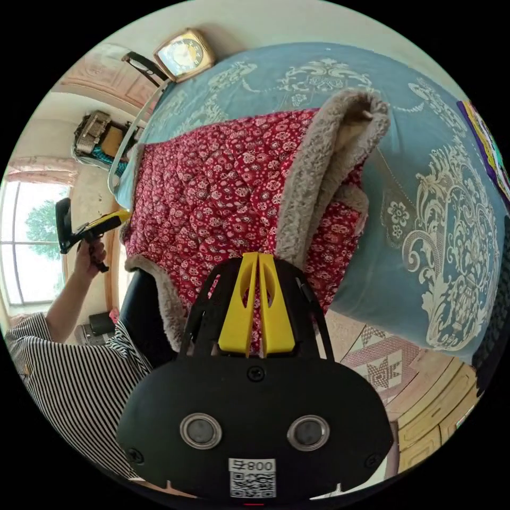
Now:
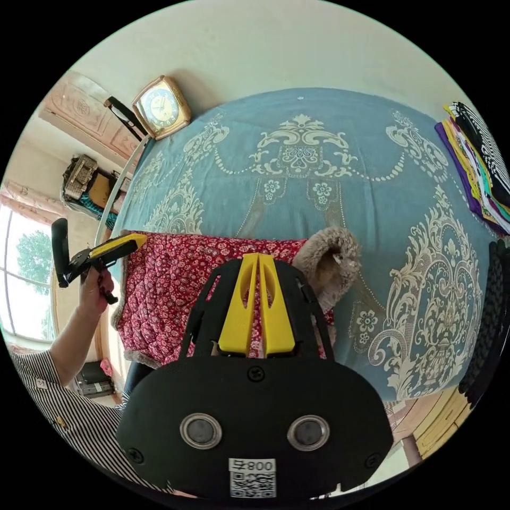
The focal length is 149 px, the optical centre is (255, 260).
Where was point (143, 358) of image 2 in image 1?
[142, 259]
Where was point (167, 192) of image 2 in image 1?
[189, 115]
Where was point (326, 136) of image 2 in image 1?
[352, 73]
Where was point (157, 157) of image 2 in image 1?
[178, 94]
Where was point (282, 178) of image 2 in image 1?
[309, 93]
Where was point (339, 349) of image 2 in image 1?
[371, 239]
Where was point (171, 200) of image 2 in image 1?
[194, 119]
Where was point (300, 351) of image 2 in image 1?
on the gripper
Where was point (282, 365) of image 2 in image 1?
on the gripper
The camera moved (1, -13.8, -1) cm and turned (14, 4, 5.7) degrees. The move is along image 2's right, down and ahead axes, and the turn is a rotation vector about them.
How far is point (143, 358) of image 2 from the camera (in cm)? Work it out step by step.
In image 1: (142, 259)
Lens distortion: too large to triangulate
Depth by eye ≈ 23.2 cm
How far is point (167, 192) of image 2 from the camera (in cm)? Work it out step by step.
In image 1: (189, 115)
Lens distortion: too large to triangulate
Depth by eye ≈ 43.3 cm
